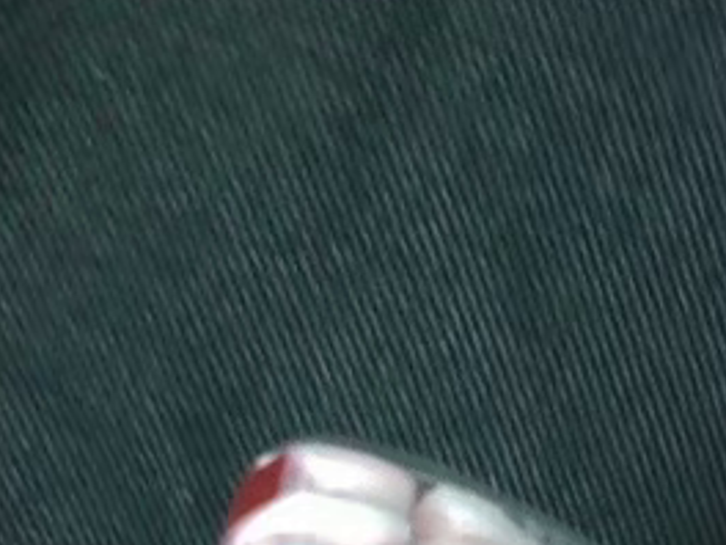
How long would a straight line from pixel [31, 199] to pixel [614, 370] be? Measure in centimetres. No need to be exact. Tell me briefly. The direct distance between pixel [31, 199] and pixel [614, 370] works out to 10 cm.
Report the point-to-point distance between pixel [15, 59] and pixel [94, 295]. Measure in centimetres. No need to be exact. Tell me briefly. The actual distance between pixel [15, 59] and pixel [94, 295] is close to 4 cm.
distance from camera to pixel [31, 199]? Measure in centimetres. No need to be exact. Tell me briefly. Looking through the camera, pixel [31, 199] is about 27 cm away.
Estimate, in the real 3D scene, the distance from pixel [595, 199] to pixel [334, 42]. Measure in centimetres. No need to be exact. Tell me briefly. The distance from pixel [595, 199] to pixel [334, 42] is 5 cm.
